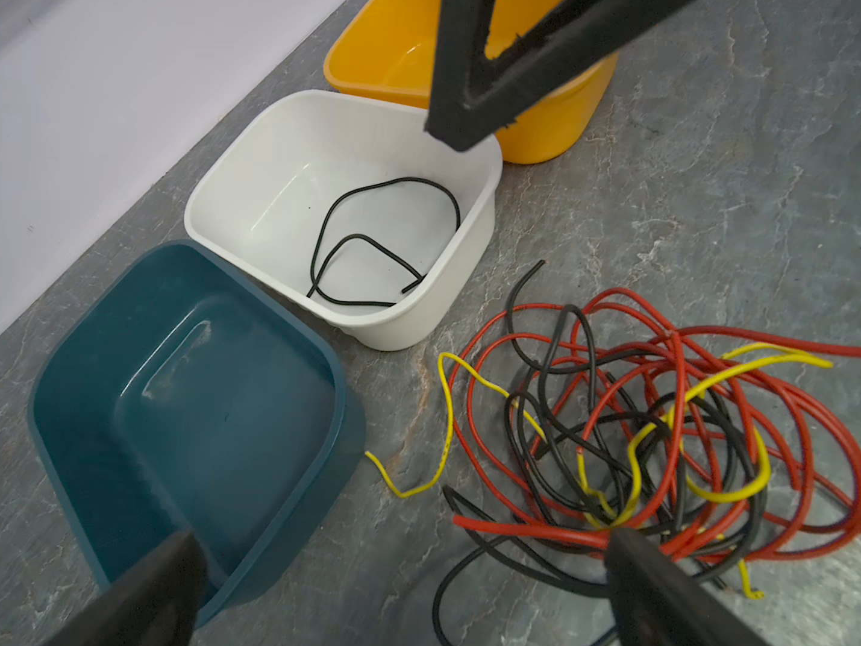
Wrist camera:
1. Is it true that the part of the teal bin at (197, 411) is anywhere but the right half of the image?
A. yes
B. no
A. yes
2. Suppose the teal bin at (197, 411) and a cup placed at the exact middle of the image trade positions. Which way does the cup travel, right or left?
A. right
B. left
B. left
